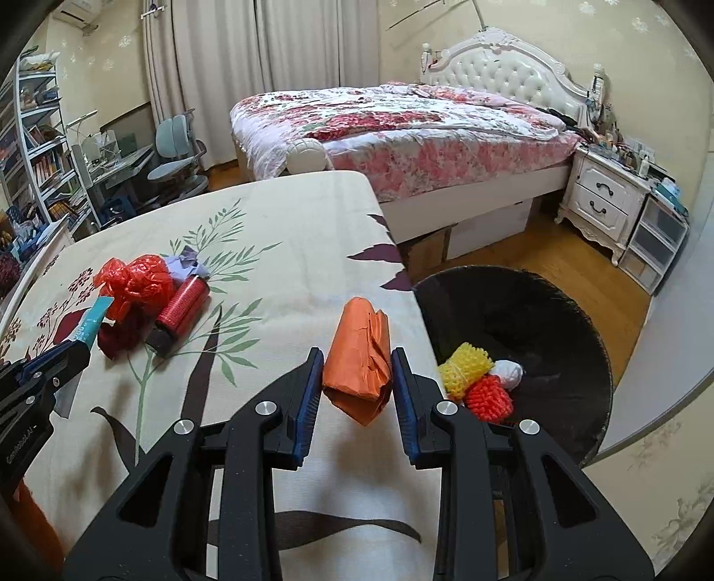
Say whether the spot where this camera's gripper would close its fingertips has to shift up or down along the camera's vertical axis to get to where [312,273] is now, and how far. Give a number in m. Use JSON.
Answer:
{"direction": "up", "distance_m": 0.049}

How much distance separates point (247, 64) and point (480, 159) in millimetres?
2526

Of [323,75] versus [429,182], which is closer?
[429,182]

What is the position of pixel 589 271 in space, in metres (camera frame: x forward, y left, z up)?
(1.128, -1.280, 0.091)

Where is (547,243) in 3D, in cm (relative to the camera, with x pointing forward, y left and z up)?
(130.7, -109.2, 25.8)

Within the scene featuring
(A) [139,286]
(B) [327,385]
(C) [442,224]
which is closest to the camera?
(B) [327,385]

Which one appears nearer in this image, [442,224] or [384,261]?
[384,261]

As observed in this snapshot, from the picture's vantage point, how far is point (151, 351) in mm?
172

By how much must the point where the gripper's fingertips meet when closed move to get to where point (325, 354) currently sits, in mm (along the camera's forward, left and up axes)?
(45, 22, -6)

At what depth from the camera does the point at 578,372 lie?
24.4 centimetres

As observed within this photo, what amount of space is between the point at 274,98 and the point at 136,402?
208.3 centimetres

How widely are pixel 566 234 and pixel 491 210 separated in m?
0.800

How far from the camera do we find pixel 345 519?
0.102 m

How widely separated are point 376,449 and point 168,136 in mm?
2724

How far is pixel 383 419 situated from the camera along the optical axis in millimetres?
144

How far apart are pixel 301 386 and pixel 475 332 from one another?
12.63 inches

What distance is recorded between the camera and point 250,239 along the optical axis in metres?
0.273

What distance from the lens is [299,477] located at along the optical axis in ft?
0.387

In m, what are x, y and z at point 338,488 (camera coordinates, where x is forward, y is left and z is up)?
(0.115, 0.010, -0.103)

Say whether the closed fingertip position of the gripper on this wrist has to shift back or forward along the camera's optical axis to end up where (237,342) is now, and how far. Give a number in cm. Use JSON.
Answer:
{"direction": "forward", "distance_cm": 5.1}

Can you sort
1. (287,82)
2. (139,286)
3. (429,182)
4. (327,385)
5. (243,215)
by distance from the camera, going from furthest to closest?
(287,82) > (429,182) > (243,215) > (139,286) > (327,385)

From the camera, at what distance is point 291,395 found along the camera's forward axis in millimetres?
87

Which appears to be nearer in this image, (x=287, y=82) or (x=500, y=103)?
(x=500, y=103)

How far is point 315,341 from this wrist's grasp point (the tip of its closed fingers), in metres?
0.061

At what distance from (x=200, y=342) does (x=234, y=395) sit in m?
0.056

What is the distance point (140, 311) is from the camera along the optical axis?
175 mm

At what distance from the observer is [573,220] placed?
1.337 metres
